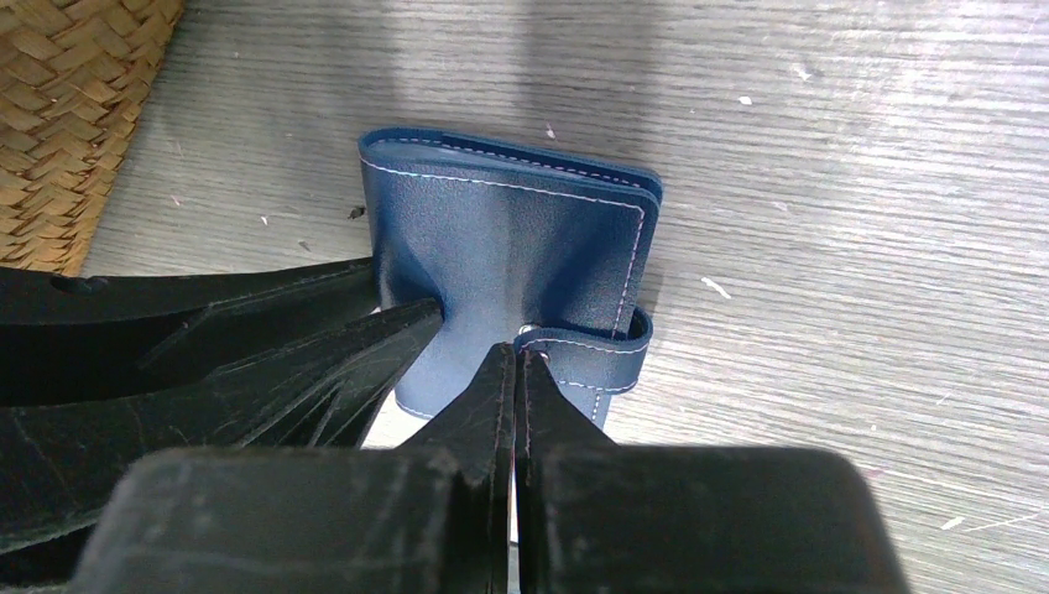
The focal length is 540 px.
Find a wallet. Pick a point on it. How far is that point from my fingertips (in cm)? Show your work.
Where the fingertips would meet: at (516, 359), depth ~ 14.9 cm
Wallet: at (511, 223), depth ~ 13.7 cm
Forward = object depth - fingertip depth = 13.7 - 14.9 = -1.2 cm
Right of the fingertips ~ -0.1 cm
Down from the fingertips ~ -3.6 cm
Total distance = sqrt(forward**2 + right**2 + down**2) = sqrt((-1.2)**2 + (-0.1)**2 + (-3.6)**2) = 3.8 cm
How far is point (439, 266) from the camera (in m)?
0.152
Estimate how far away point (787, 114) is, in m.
0.116
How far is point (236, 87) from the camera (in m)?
0.149
